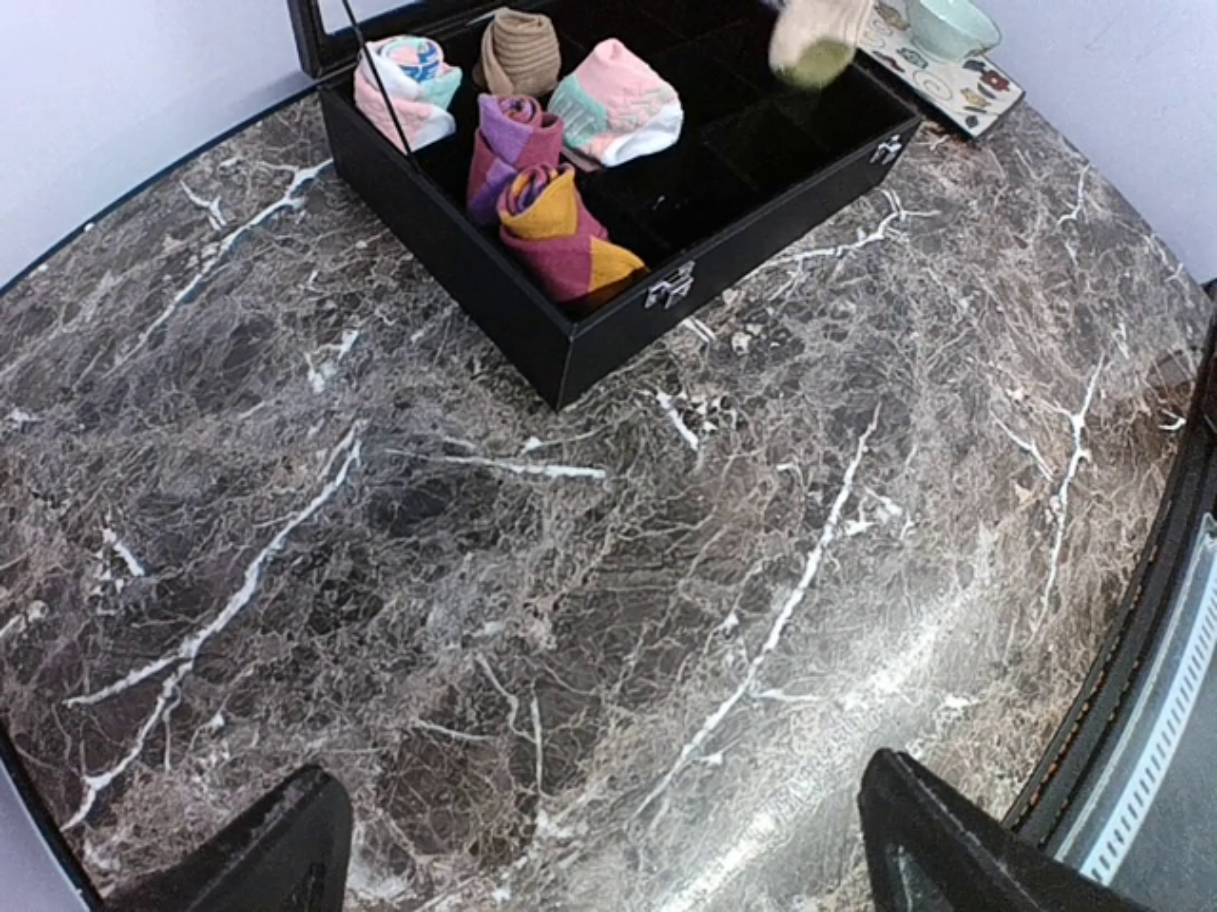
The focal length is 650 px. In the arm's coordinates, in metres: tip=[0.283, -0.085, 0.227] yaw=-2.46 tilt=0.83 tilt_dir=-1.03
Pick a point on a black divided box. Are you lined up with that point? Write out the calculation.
Black divided box: pixel (771, 156)
Where the gripper would land if lowered straight down: (538, 747)
Gap right in the image ≈ 0.153 m
Gap up in the image ≈ 0.373 m
Image right, in the arm's axes = (cos(yaw), sin(yaw)) = (cos(-2.46), sin(-2.46)) = (-0.777, -0.630)
Image up, in the arm's axes = (-sin(yaw), cos(yaw)) = (0.630, -0.777)
Move = gap right × image right + gap up × image up = 0.153 × (-0.777, -0.630) + 0.373 × (0.630, -0.777) = (0.116, -0.386) m
New position = tip + move = (0.283, -0.085) + (0.116, -0.386) = (0.399, -0.471) m
Distance to move = √(0.116² + (-0.386)²) = 0.403 m
Lined up (within 0.02 m)? 0.403 ≥ 0.02, so no
